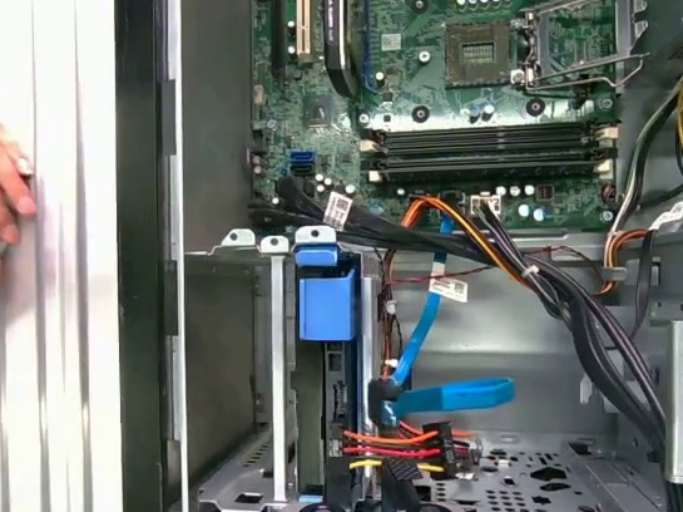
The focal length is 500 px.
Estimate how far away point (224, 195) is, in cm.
30.0
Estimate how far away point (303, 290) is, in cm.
21.1
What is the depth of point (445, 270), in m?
0.30
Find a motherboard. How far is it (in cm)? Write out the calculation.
Position in the image: (396, 93)
Endpoints: (253, 105), (618, 105)
Apparent span = 618 - 253 = 365 px
Real span ≈ 24.7 cm
Distance = focal length × real span / apparent span = 500 × 24.7 / 365 = 33.8 cm
